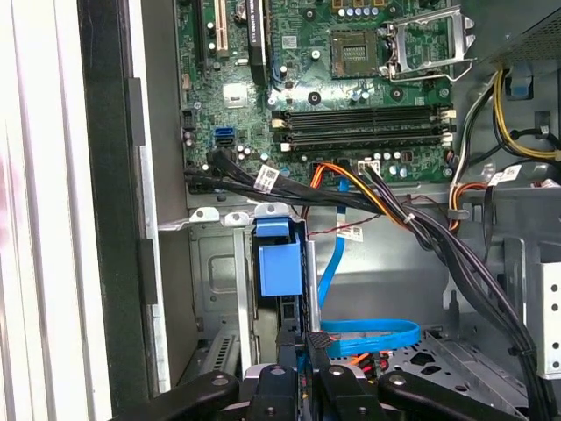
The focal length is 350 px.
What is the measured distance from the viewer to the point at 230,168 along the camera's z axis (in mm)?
260

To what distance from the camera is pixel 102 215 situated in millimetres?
161

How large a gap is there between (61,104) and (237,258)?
10.72 inches

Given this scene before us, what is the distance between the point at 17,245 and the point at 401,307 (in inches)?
15.09

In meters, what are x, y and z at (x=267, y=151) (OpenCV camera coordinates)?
(-0.010, -0.057, 0.316)

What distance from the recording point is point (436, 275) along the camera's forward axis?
0.341 meters

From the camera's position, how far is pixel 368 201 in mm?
272

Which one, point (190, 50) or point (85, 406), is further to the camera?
point (85, 406)

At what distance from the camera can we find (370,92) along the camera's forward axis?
316 mm

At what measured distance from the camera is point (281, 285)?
180mm

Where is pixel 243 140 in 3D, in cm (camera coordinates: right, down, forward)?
(-3.2, -6.7, 31.6)

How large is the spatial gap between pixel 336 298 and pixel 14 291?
31.8cm

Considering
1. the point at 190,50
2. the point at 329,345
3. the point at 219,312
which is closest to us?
the point at 329,345

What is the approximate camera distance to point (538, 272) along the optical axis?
178 millimetres

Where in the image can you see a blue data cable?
(375, 343)

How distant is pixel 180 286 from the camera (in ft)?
0.933

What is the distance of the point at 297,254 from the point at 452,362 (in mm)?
190

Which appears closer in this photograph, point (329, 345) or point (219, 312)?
point (329, 345)
